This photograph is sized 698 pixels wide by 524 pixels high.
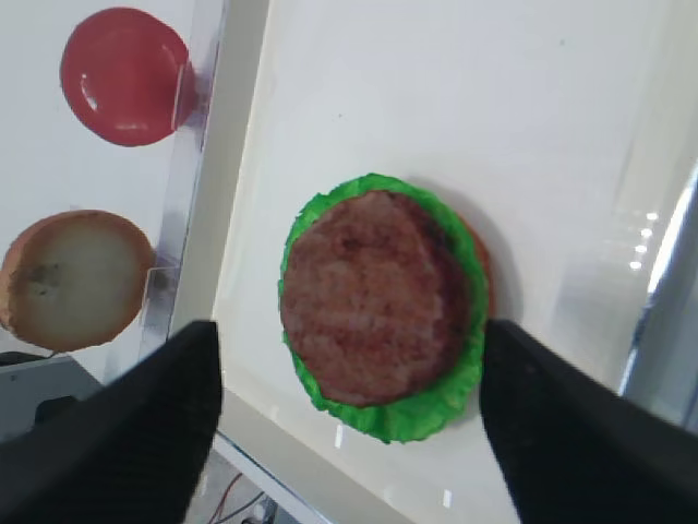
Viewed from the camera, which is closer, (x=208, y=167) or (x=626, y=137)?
(x=626, y=137)

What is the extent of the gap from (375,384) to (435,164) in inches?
4.13

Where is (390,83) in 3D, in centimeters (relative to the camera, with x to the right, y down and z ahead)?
(1.9, -8.0, 26.4)

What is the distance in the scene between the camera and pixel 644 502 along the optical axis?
60 mm

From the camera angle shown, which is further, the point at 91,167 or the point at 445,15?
the point at 91,167

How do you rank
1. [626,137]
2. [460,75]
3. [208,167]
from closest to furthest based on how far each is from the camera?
[626,137] → [460,75] → [208,167]

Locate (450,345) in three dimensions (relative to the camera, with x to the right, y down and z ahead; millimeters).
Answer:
(38, 38, 204)

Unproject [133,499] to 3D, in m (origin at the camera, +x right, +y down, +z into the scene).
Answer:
(-0.031, 0.036, 0.077)

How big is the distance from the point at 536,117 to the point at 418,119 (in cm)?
5.6

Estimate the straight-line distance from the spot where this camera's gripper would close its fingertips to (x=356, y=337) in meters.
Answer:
0.10

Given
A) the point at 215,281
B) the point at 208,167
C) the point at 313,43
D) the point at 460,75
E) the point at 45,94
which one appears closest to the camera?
the point at 460,75

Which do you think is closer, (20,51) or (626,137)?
(626,137)

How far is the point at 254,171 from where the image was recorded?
0.33 m

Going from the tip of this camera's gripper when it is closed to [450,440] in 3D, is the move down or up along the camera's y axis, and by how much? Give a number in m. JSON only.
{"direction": "down", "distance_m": 0.066}

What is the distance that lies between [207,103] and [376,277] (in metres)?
0.17

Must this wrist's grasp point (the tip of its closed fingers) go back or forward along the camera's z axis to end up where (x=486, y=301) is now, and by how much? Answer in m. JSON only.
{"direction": "forward", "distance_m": 0.090}

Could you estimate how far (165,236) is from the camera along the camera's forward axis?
384mm

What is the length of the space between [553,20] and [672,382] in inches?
5.77

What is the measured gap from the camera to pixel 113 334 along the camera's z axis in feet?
1.22

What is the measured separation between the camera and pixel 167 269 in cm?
37.6

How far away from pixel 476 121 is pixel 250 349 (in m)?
0.20

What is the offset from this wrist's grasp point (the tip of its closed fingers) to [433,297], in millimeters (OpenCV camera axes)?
(31, -5, 78)

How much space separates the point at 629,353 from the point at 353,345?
10.5 centimetres

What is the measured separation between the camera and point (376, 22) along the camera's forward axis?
26.9 cm

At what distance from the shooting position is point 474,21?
23.7 cm

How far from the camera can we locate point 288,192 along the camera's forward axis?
311mm

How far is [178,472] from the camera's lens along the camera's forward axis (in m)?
0.10
